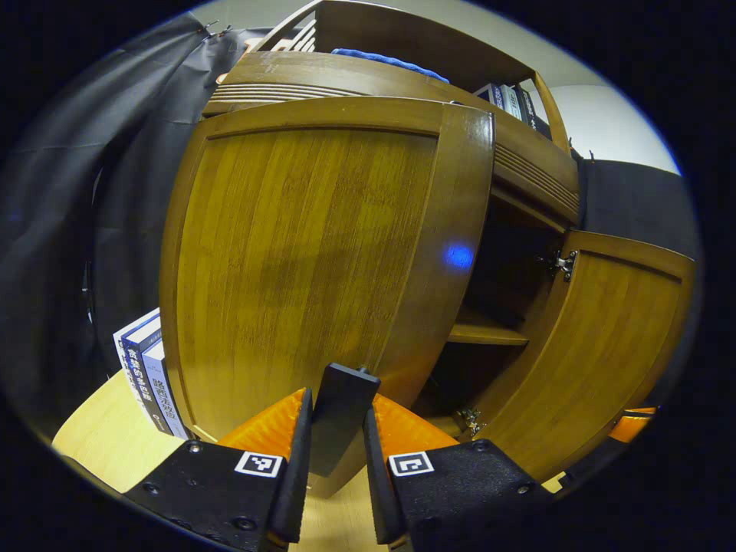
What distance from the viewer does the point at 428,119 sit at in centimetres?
11.4

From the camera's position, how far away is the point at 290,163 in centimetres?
14.2

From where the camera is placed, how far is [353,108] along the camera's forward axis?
0.123 metres

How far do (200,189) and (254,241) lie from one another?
0.090 meters

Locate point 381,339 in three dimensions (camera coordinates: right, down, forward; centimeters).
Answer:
(0.9, 4.3, 14.2)

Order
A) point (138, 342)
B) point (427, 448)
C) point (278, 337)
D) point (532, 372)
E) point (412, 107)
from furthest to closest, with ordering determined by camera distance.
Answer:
point (532, 372)
point (138, 342)
point (278, 337)
point (412, 107)
point (427, 448)

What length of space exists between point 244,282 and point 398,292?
0.359ft

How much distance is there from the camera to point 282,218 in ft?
0.486

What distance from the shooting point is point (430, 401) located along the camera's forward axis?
51.5cm

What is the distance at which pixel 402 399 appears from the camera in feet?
0.441

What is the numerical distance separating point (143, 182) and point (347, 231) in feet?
2.180

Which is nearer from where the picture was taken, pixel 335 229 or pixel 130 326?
pixel 335 229

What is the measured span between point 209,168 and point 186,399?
0.338 meters

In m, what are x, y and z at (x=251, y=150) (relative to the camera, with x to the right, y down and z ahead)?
(-0.084, -0.109, 0.147)

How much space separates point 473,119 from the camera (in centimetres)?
10.1

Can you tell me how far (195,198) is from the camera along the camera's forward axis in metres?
0.168
